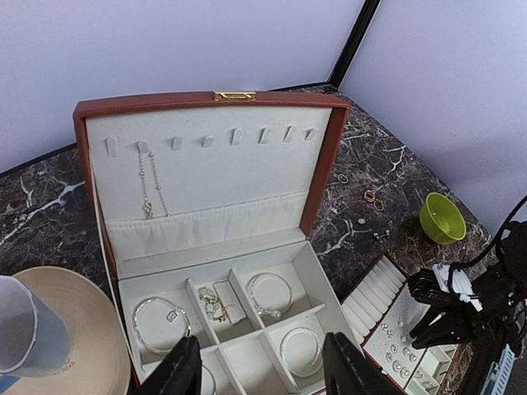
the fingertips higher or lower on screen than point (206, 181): lower
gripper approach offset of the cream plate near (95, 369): 7.2 cm
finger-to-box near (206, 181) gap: 18.2 cm
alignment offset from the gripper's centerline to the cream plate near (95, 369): left 17.4 cm, then down 17.2 cm
